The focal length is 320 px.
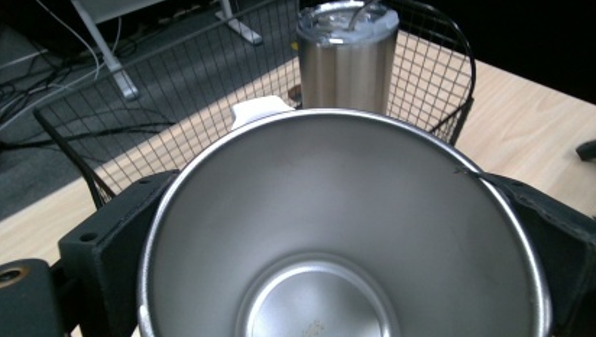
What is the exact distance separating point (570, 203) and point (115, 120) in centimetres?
155.5

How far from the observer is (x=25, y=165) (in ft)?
4.25

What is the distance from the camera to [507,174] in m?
0.36

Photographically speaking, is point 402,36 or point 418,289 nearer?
point 418,289

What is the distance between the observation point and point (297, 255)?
0.374 ft

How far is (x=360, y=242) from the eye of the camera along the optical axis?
107 mm

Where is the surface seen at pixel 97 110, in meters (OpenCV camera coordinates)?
(-0.945, -0.273, 1.472)

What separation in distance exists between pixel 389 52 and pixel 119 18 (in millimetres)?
2010

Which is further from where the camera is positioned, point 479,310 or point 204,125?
point 204,125

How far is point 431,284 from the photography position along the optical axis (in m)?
0.09

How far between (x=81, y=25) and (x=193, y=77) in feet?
2.03

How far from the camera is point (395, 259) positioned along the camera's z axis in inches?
3.93

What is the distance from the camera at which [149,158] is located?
1.387 ft

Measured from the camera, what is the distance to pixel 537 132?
40.0cm

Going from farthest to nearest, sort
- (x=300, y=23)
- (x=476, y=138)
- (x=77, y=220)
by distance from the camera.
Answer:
(x=476, y=138)
(x=77, y=220)
(x=300, y=23)

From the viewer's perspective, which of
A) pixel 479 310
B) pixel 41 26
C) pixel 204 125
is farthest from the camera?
pixel 41 26

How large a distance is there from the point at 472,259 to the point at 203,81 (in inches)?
64.75

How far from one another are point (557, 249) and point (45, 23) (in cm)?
210.4

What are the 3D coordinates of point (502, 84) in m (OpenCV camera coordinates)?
(0.305, -0.125, 0.464)

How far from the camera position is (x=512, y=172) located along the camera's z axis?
36.3 cm

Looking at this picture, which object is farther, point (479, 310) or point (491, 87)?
point (491, 87)

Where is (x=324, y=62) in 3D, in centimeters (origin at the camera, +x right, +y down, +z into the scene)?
(2.2, -8.7, 26.0)
